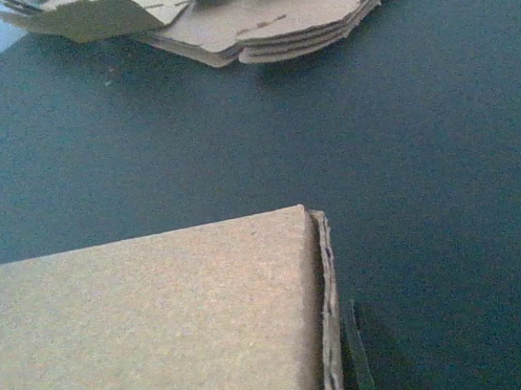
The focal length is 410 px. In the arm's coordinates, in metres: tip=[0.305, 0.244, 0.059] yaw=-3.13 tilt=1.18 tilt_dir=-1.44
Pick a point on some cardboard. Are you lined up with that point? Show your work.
Cardboard: pixel (191, 326)
Where the gripper would land, going straight down: (380, 383)
Error right in the image ~ -0.016 m
Error up in the image ~ -0.010 m, ignoring height (the point only appears above the landing spot because of the viewpoint)
Image right, in the arm's axes = (cos(yaw), sin(yaw)) = (cos(-3.13), sin(-3.13)) = (-1.000, -0.012)
Image up, in the arm's axes = (-sin(yaw), cos(yaw)) = (0.012, -1.000)
Move = error right * image right + error up * image up = -0.016 * (-1.000, -0.012) + (-0.010) * (0.012, -1.000) = (0.016, 0.010) m
Target = tip + move = (0.305, 0.244) + (0.016, 0.010) = (0.321, 0.254) m
Distance to move = sqrt(0.016**2 + 0.010**2) = 0.019 m
Lined up (within 0.02 m)? 0.019 < 0.02, so yes
